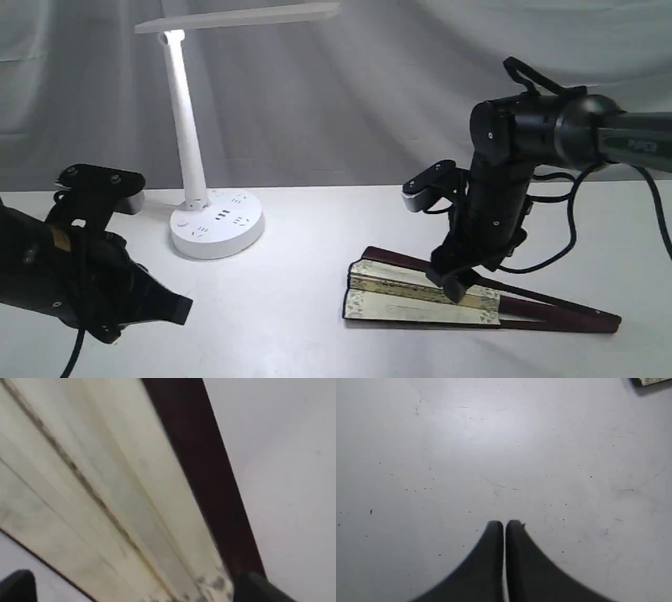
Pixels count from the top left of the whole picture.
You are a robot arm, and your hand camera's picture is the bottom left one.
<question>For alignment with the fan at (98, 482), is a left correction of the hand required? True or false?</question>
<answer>True</answer>
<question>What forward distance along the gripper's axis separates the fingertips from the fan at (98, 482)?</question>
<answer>52 mm</answer>
